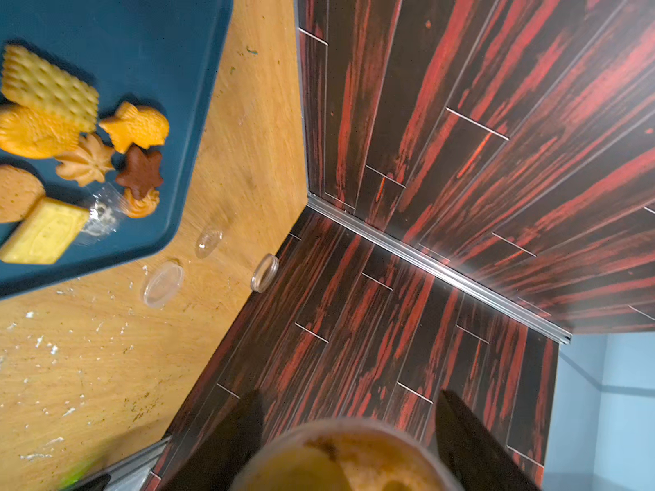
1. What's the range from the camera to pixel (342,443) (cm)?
7.0cm
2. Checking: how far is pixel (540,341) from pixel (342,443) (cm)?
103.8cm
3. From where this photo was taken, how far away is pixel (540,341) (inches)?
32.5in
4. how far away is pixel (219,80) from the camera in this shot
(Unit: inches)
13.7in
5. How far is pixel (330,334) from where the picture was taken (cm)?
81.3cm
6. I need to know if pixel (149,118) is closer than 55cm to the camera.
Yes
